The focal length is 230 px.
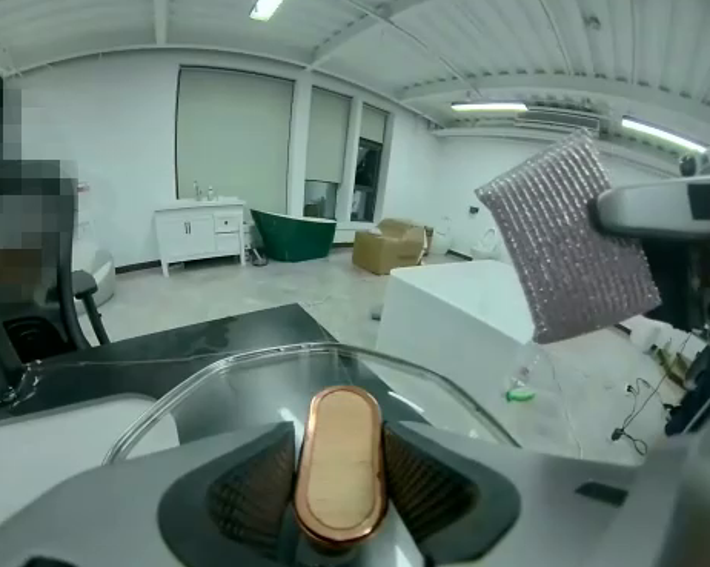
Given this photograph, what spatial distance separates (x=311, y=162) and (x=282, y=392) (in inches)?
149.23

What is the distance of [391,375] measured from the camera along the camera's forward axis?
222 mm

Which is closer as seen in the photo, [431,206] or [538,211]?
[538,211]

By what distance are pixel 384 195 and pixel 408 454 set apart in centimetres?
455.0

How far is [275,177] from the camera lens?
10.250 ft

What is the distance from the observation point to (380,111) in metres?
3.704

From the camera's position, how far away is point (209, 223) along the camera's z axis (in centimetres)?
225.8

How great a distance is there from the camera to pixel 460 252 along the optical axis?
15.558 feet

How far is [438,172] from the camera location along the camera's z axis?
477.0 cm

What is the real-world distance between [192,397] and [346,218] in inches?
161.01

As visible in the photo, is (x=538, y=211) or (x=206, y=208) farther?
(x=206, y=208)

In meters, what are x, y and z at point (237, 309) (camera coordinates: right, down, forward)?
(-0.930, 0.195, 1.695)

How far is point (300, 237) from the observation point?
288.7 centimetres

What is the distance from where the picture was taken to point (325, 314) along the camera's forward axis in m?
1.830

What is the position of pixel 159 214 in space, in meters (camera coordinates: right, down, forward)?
(-1.953, -0.757, 1.877)

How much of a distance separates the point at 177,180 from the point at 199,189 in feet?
0.985

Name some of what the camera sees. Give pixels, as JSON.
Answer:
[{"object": "scrubber", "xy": [569, 234]}]

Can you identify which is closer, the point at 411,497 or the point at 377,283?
the point at 411,497
